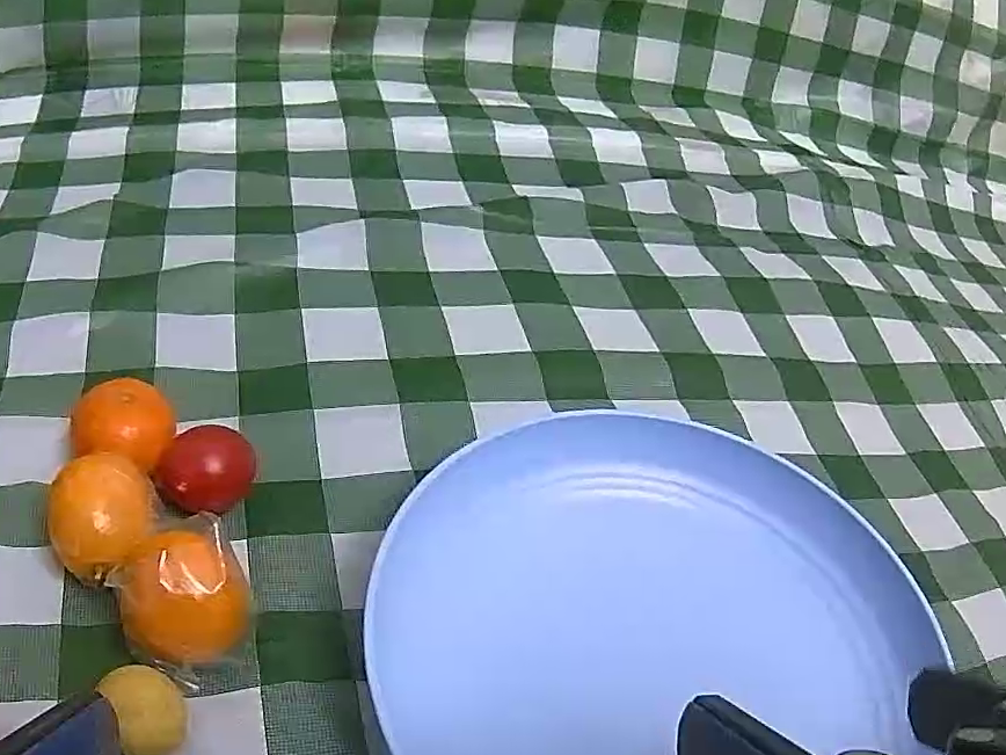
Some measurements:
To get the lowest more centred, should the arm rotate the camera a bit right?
No
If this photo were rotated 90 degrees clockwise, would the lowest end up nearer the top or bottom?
Top
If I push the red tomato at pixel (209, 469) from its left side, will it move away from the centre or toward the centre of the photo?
Toward the centre
